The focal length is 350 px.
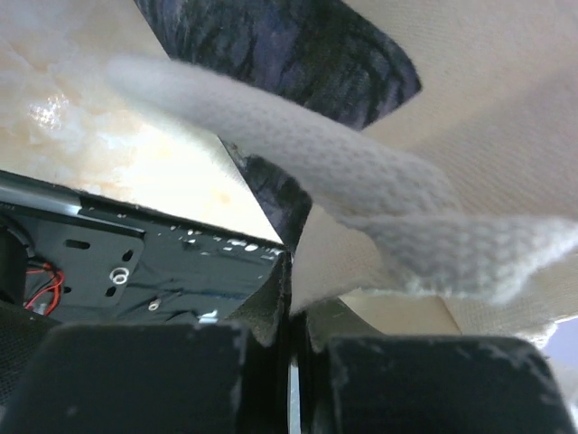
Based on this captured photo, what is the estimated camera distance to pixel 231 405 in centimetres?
3.1

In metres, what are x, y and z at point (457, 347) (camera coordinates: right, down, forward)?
(0.015, 0.012, 0.032)

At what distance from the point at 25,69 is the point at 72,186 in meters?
0.073

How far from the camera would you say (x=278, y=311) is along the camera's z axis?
0.291 feet

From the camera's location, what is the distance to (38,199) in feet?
0.729

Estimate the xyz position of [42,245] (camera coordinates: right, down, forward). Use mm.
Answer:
(-164, 18, 227)

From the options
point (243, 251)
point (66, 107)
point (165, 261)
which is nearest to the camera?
point (66, 107)

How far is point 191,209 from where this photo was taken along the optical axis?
282mm

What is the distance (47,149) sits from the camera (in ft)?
0.692

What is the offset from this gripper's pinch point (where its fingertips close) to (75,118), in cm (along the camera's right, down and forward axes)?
(-13.2, -7.8, 6.0)

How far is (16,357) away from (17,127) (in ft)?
0.435

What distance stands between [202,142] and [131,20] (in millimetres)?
86

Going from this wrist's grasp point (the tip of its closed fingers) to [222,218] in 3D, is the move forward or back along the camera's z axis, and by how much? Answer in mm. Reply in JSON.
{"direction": "forward", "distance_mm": 152}

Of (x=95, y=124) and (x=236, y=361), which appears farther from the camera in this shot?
(x=95, y=124)

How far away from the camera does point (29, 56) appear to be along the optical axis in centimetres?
18.4

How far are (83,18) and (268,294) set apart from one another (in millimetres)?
187

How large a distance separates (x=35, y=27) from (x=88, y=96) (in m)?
0.039

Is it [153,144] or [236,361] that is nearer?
[236,361]

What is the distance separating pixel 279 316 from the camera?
86 mm

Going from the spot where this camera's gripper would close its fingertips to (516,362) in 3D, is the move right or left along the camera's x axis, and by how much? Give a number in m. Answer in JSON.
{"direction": "right", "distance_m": 0.019}

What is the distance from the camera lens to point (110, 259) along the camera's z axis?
0.262 m

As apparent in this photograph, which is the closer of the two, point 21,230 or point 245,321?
point 245,321

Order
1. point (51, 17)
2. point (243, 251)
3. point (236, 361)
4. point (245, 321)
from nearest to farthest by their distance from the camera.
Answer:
point (236, 361) → point (245, 321) → point (51, 17) → point (243, 251)

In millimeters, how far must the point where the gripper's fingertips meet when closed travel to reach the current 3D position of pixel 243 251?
189

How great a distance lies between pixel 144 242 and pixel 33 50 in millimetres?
140

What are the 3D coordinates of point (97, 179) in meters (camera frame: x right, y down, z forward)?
(-0.131, -0.026, 0.235)

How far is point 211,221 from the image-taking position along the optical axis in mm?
298
